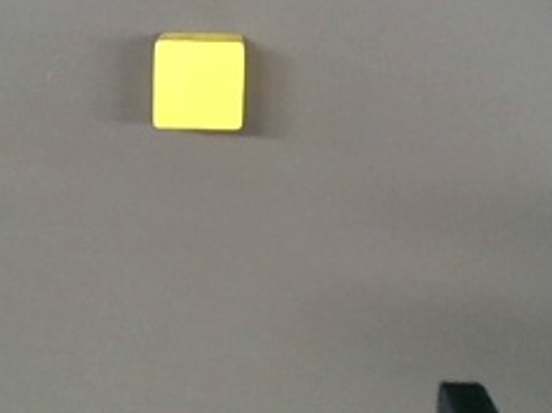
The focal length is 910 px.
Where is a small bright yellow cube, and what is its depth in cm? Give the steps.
Location: (200, 85)
Endpoints: (199, 34), (199, 132)
Apparent size = 132 - 34 = 98 px
Actual size: about 5.4 cm
Depth = focal length * actual size / apparent size = 910 * 5.4 / 98 = 50.1 cm
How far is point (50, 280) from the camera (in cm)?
56.5
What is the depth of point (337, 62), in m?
0.541
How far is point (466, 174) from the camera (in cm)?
54.7
